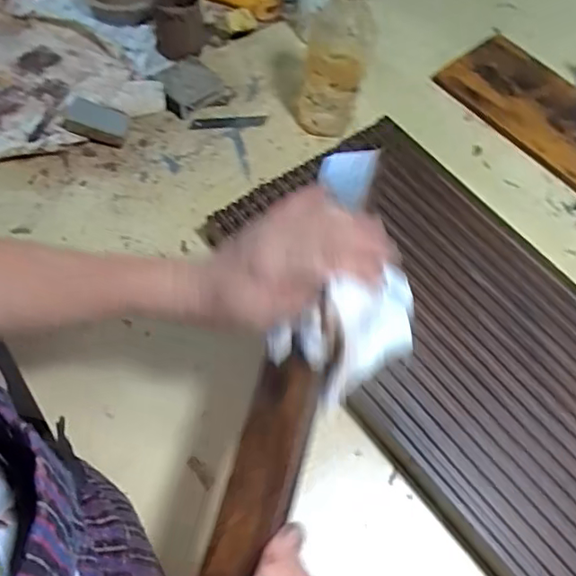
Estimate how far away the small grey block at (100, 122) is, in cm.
71.8
